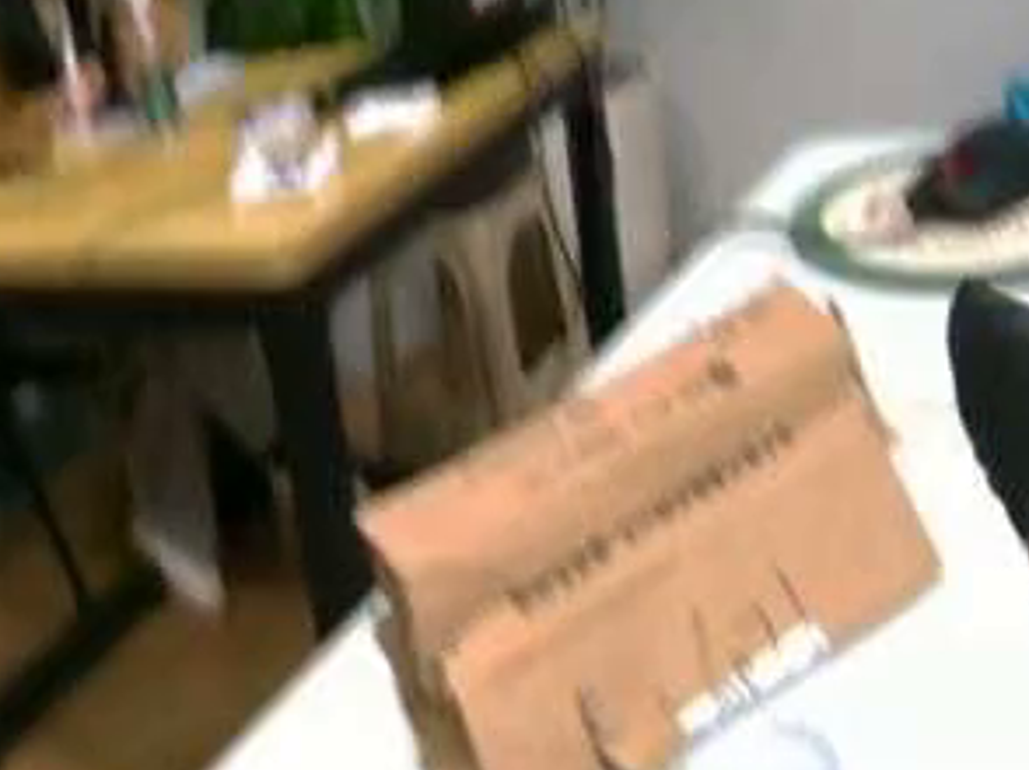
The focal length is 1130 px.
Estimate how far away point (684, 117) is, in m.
2.774
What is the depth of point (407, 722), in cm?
44.8
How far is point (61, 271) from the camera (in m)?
1.353
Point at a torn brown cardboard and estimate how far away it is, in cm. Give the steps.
Pixel: (663, 547)
Endpoints: (405, 699), (887, 443)
Span in pixels = sqrt((887 - 405)**2 + (699 - 443)**2) = 546 px
Physical span ~ 21.2 cm
Distance from the camera = focal length * physical span / span in pixels = 1130 * 21.2 / 546 = 43.9 cm
